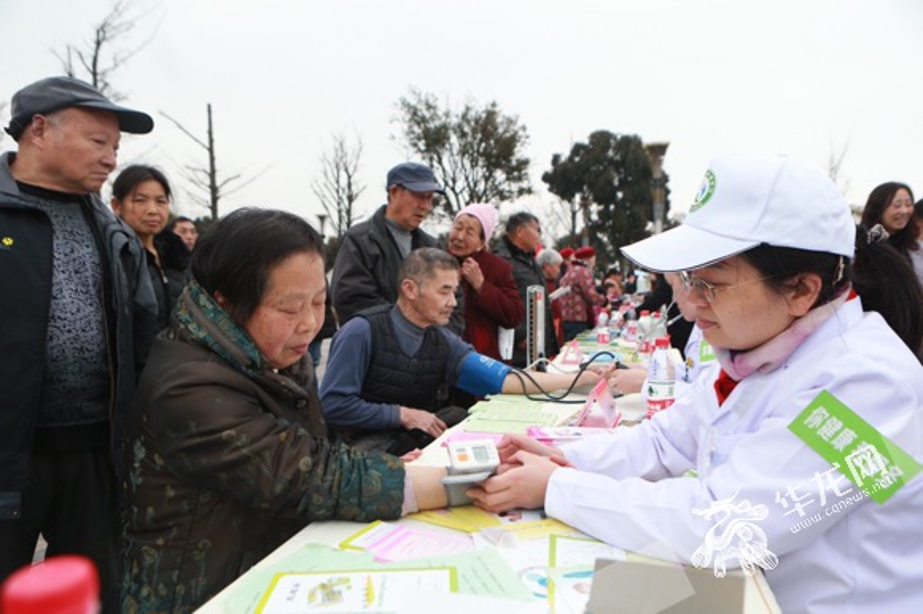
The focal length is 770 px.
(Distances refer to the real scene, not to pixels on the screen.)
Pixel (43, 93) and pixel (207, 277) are 691mm apart.
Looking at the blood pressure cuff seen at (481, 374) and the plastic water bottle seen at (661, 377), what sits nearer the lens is the plastic water bottle.
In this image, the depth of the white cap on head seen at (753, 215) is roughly 1047mm.
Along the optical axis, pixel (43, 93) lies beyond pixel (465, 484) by 345mm.
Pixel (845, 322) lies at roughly 1076mm from the camera.
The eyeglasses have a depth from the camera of 1094mm.
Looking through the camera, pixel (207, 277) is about 1159mm away.
